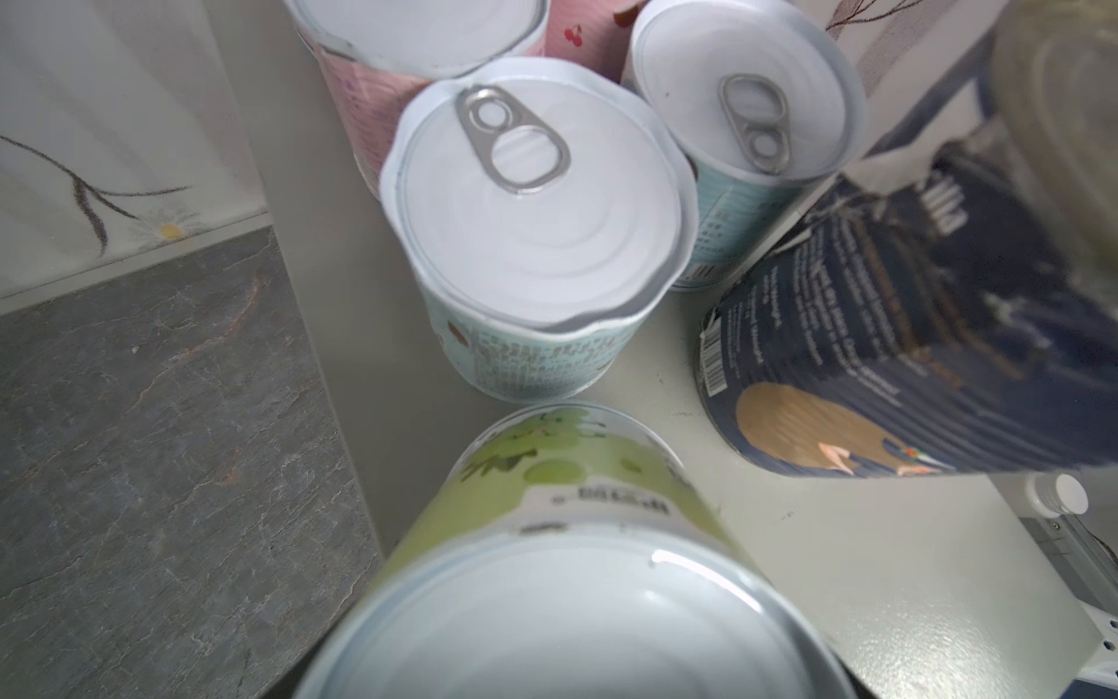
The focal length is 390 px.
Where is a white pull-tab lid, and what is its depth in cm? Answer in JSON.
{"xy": [541, 209], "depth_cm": 9.0}
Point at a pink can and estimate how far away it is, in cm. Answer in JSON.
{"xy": [386, 47], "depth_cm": 9.9}
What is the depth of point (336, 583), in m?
0.399
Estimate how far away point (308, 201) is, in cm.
14.8
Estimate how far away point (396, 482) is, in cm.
12.2
